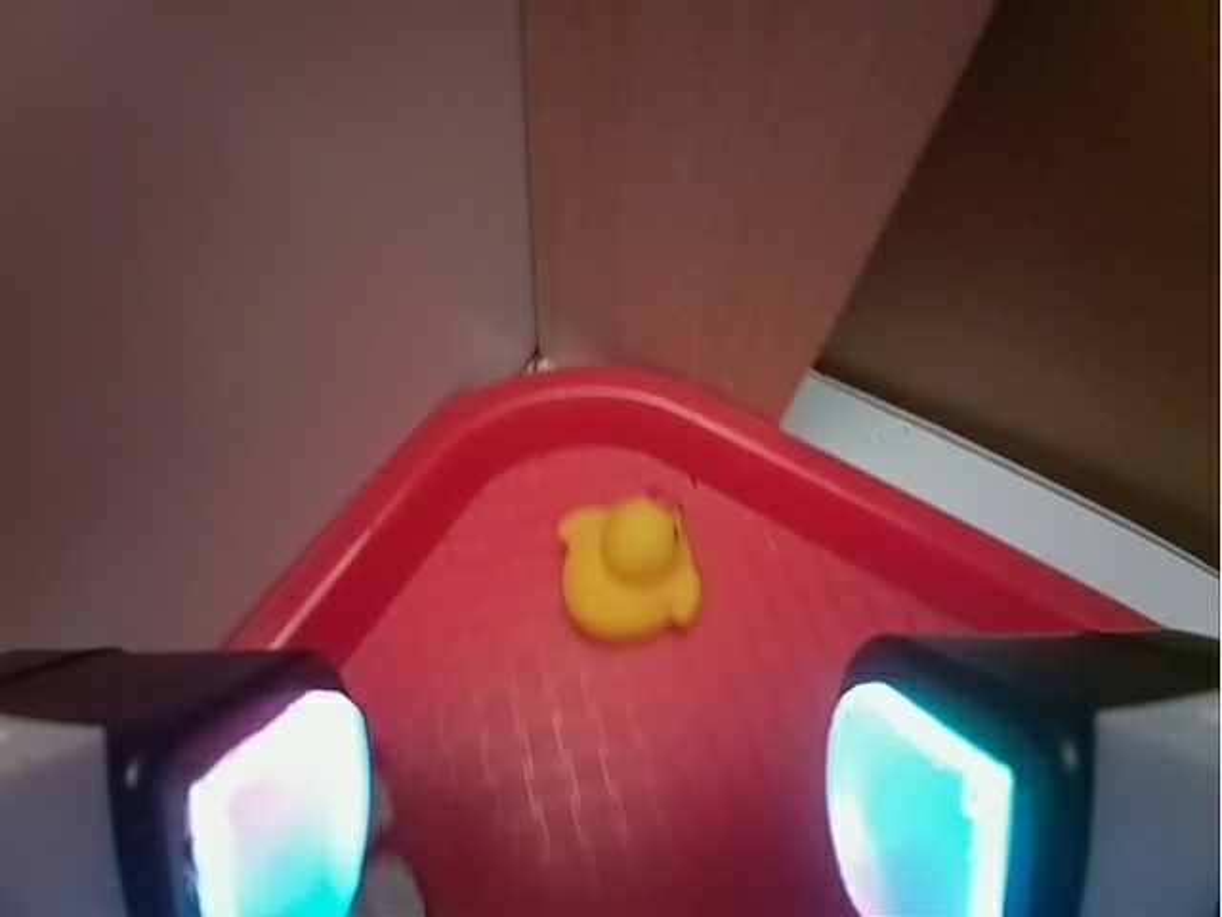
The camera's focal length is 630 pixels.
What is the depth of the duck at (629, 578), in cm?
15.0
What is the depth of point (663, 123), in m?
0.126
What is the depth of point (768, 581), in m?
0.162
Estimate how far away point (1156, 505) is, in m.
0.173
